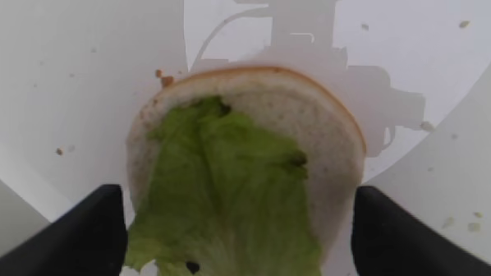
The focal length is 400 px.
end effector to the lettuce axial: 1.6 cm
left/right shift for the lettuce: Left by 0.6 cm
